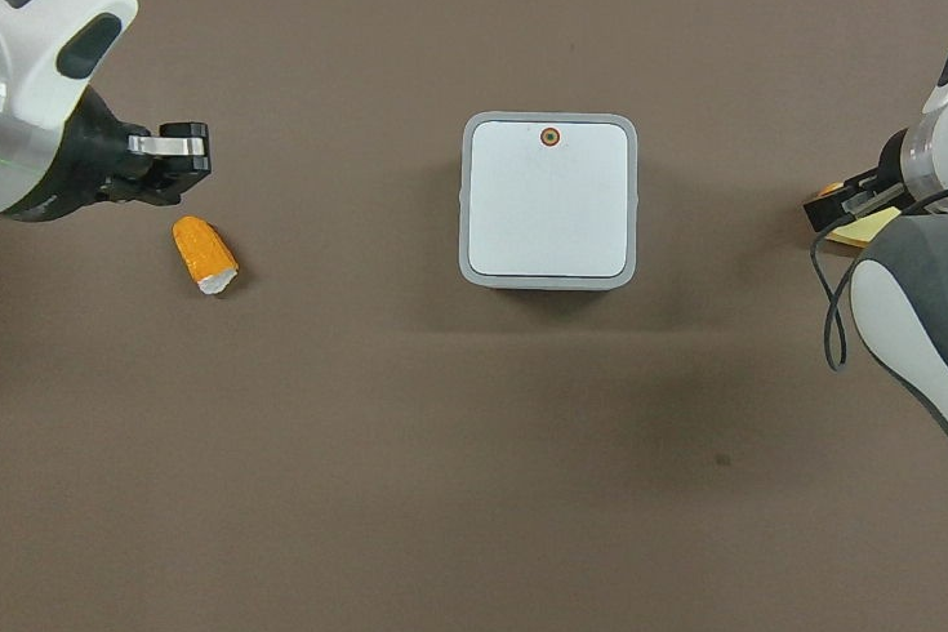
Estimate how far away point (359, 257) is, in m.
0.873
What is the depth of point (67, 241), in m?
0.862
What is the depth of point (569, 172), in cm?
76.2
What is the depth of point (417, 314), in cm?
86.2
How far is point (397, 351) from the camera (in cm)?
85.9
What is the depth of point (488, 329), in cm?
86.2
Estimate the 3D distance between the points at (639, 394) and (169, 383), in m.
0.451
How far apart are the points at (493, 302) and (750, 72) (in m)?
0.348
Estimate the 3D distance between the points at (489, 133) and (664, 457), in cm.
35.4
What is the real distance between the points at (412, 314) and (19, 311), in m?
0.378
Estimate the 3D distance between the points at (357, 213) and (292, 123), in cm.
11.4
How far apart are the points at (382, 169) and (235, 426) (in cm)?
28.5
